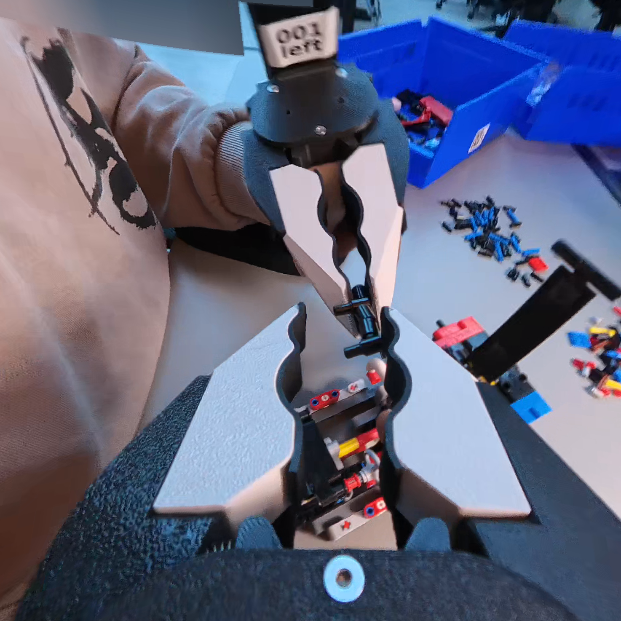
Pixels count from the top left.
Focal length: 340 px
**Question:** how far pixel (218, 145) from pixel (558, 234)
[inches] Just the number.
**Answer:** 15.9

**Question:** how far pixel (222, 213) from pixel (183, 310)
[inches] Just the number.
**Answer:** 3.7

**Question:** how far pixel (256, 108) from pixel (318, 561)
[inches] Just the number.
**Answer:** 8.7

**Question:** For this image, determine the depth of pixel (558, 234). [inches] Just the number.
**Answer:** 16.0

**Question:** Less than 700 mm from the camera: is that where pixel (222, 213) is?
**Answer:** Yes.

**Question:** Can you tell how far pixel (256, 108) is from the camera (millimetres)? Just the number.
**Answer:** 208

